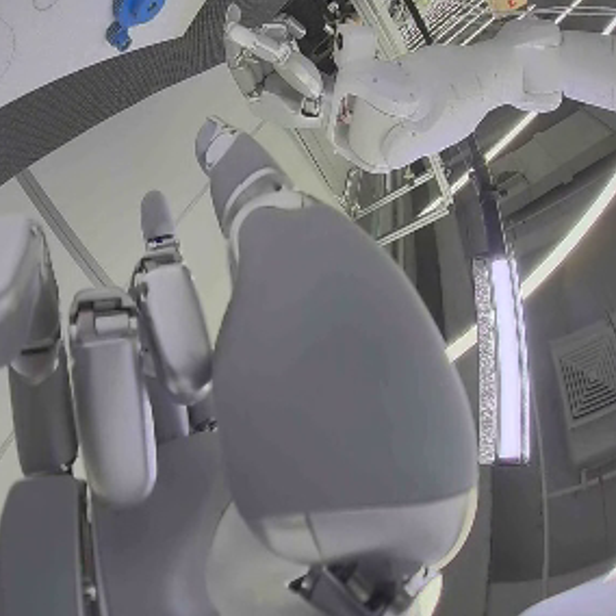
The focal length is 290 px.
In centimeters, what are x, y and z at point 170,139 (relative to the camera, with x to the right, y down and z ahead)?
(-54.4, -54.3, 101.0)

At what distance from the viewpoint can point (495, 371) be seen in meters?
0.615

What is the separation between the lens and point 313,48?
146.3 centimetres

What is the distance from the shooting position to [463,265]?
2.647 m

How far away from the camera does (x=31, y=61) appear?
132 mm

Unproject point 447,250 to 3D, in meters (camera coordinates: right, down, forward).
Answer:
(1.397, -0.411, 2.778)

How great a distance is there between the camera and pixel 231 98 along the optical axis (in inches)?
46.07

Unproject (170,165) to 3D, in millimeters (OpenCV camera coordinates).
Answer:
(-547, -457, 1032)

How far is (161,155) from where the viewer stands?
3.260ft

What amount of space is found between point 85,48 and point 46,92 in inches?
2.30

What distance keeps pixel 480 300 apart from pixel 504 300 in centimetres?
5.8

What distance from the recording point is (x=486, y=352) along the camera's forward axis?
634 millimetres

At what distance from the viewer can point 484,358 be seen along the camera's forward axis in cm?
63.5

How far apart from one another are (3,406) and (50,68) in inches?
49.15

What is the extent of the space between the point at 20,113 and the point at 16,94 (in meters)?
0.040

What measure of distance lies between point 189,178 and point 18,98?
102.7cm

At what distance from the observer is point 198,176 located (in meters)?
1.133

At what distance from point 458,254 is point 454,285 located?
0.241 metres
